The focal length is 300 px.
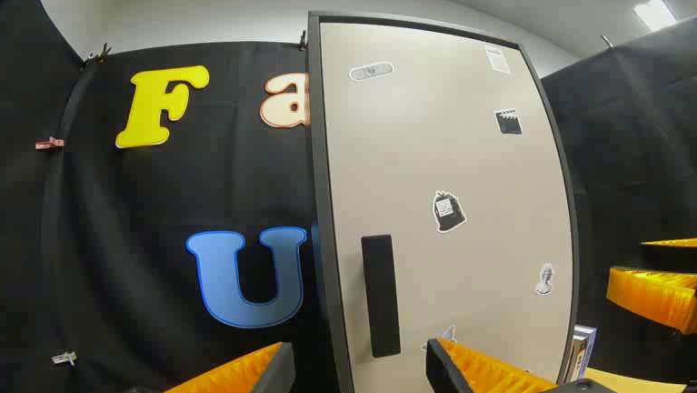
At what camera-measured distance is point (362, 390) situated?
27.3cm

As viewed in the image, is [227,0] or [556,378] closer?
[556,378]

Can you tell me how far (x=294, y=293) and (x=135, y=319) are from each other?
1.582ft

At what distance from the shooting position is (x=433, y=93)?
0.35m

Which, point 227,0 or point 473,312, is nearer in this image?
point 473,312

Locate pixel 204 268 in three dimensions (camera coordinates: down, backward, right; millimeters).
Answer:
(213, -679, -380)

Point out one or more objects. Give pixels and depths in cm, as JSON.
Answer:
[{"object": "cabinet door", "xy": [446, 239], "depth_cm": 31.5}]

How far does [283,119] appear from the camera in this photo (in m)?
0.88

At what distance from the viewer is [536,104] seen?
14.72 inches

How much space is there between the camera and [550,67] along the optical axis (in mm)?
1467

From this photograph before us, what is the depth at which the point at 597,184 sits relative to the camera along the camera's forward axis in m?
0.92

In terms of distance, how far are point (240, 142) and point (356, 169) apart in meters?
0.61

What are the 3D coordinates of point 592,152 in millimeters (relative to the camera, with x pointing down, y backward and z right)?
(-234, -939, 1079)

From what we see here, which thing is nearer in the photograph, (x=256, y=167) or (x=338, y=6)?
(x=256, y=167)

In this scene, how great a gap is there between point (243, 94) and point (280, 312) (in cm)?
76.8

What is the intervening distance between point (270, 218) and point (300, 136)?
12.20 inches

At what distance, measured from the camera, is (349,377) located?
0.28 meters

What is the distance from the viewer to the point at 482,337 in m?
0.30
